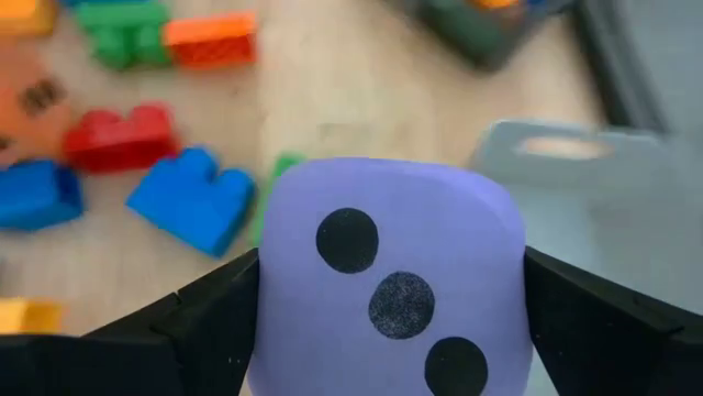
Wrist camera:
The arm must reach the orange die at (35, 114), starting from the orange brick at (211, 43); which direction across the image is that, left or right?
Answer: left
Is the sign of range_to(the orange die at (35, 114)) minus range_to(the purple dotted die at (393, 314)) positive or negative?
Answer: positive
Which direction, right or left as seen in the image, should the orange die at (35, 114) be nudged to get it closer to the purple dotted die at (393, 314)?
Answer: right
If the picture loses rows of pixels from its top, does the blue block at (193, 202) outlast the purple dotted die at (393, 314)?
Answer: no
Suppose the blue block at (193, 202) gets flicked horizontally so it crosses the whole picture before leaving. Does it go right or left?
Answer: right
Scanning upward from the bottom edge of the image, which of the blue block at (193, 202) or the purple dotted die at (393, 314) do you hit last?
Answer: the blue block
